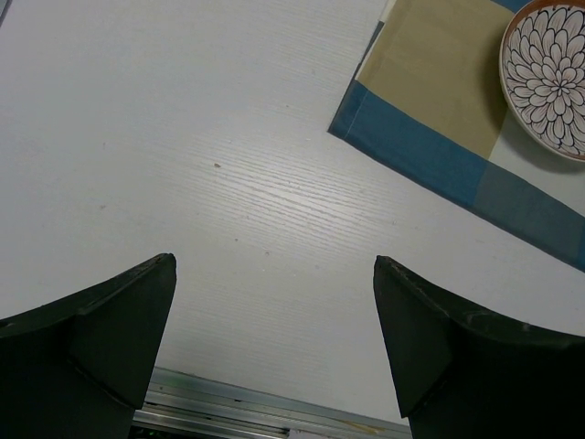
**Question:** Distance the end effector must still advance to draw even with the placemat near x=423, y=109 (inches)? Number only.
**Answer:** 11.0

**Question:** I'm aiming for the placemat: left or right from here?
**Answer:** right

